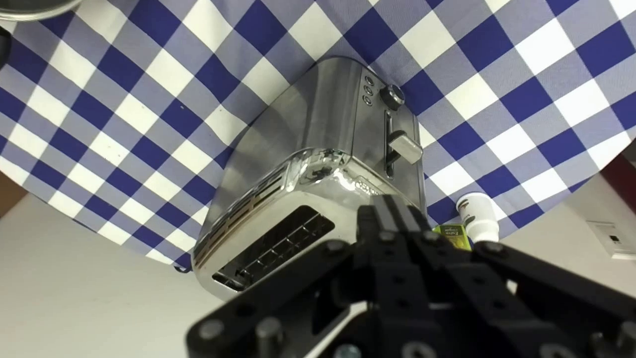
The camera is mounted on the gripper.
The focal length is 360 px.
Prompt: Point to the lever. (Use can't see it if it's out of view.)
Response: <406, 148>

Prompt: Quick one: depth of the surface at <240, 95>?
Response: The surface at <240, 95> sits about 16.9 inches away.

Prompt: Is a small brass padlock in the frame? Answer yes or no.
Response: No.

